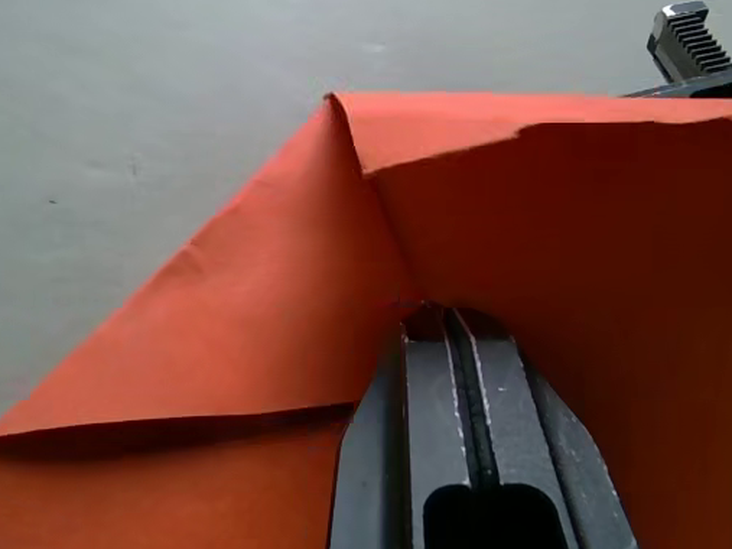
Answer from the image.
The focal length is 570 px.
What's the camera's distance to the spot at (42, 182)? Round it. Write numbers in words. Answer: Ten centimetres.
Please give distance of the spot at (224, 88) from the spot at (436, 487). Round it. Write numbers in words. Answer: Eleven centimetres.
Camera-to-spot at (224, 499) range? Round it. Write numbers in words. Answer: Eight centimetres.
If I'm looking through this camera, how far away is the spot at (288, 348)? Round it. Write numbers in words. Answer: Nine centimetres.
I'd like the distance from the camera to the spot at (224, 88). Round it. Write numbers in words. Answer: Thirteen centimetres.
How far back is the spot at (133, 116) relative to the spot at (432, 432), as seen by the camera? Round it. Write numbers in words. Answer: Six centimetres.
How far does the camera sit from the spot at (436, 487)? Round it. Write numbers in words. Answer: Six centimetres.
